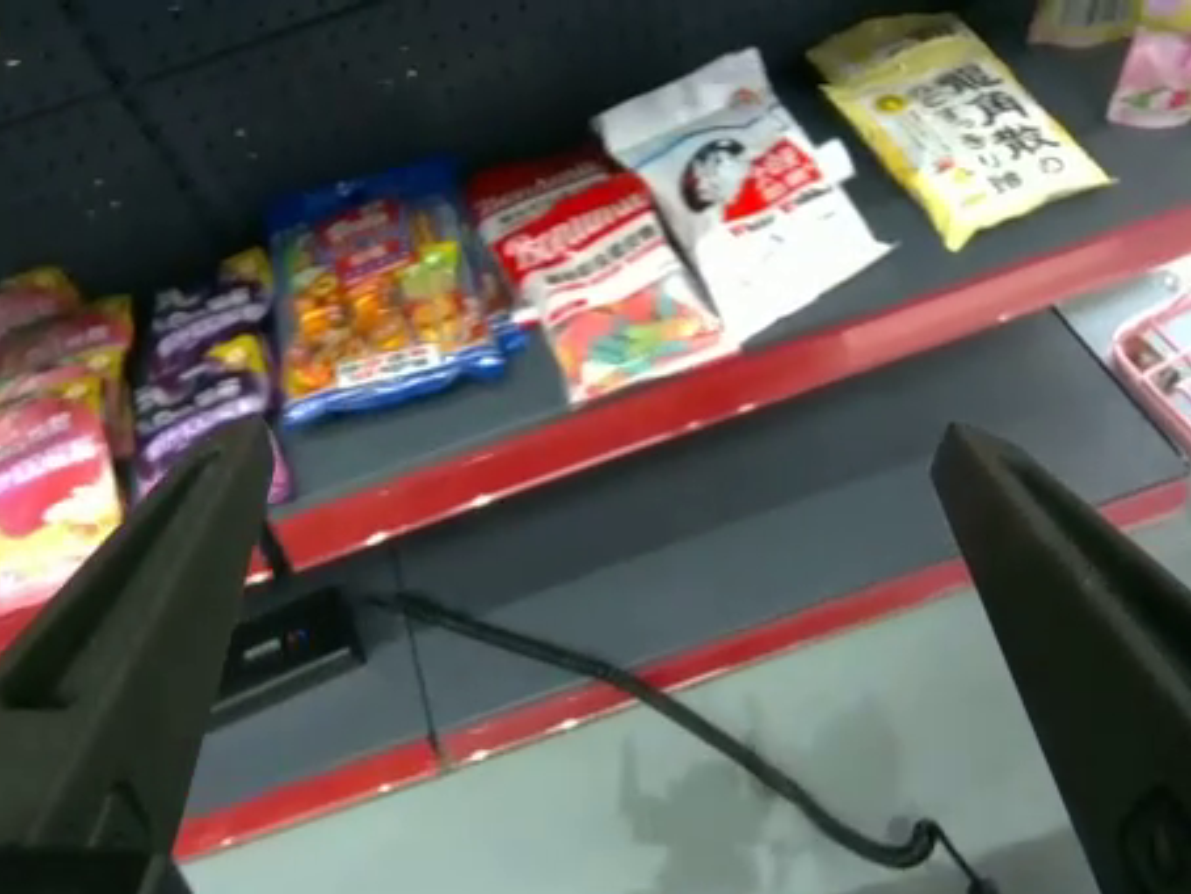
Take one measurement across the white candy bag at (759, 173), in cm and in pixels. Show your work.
True size ≈ 12.9 cm
Endpoints: (672, 231), (810, 140)
Size in the image = sqrt((810 - 672)^2 + (231 - 140)^2) = 165 px
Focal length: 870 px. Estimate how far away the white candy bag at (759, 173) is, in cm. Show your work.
Distance from the camera = focal length * true size / size in the image = 870 * 12.9 / 165 = 68.0 cm
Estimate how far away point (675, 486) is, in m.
1.02
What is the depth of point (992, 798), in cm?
91.8
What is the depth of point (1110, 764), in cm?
9.0
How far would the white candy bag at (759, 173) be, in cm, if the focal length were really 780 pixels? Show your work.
Distance from the camera = focal length * true size / size in the image = 780 * 12.9 / 165 = 61.0 cm
